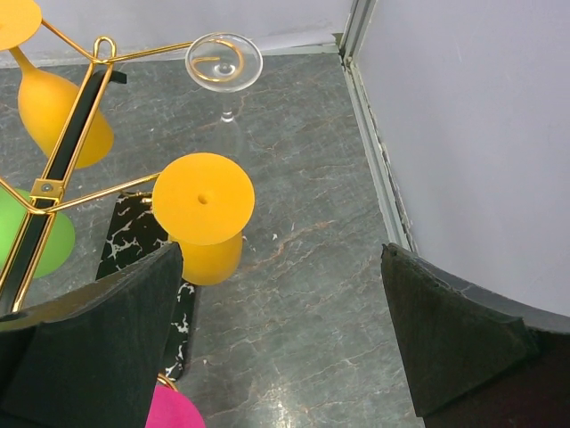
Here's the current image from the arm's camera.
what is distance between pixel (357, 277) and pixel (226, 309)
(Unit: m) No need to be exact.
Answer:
0.20 metres.
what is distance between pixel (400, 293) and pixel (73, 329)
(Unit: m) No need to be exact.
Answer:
0.10 metres.
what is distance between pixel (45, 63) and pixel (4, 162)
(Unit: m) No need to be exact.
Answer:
0.21 metres.
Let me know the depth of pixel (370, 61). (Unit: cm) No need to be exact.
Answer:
68 centimetres.
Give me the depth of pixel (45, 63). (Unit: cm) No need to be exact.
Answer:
63 centimetres.
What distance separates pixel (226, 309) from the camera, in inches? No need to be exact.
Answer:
20 inches.
